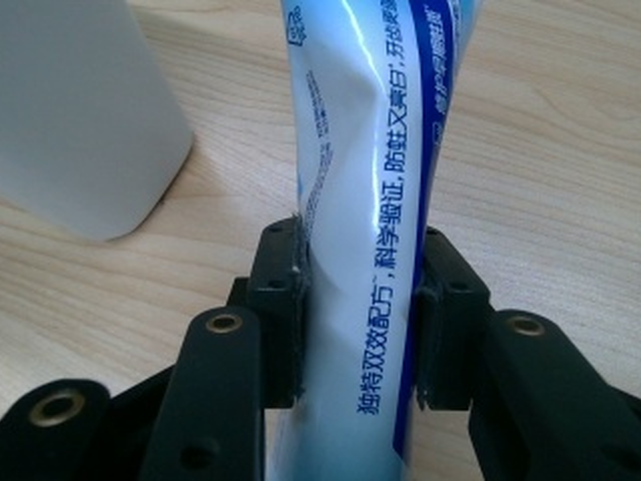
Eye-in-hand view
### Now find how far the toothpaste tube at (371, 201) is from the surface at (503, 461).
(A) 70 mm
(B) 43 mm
B

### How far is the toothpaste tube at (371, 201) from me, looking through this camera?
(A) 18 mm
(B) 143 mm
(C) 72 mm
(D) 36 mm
C

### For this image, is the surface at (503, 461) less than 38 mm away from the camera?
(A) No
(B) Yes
A

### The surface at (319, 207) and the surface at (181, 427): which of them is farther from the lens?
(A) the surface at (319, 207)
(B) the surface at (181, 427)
A

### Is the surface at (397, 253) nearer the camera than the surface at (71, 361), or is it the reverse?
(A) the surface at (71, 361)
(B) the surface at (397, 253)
B

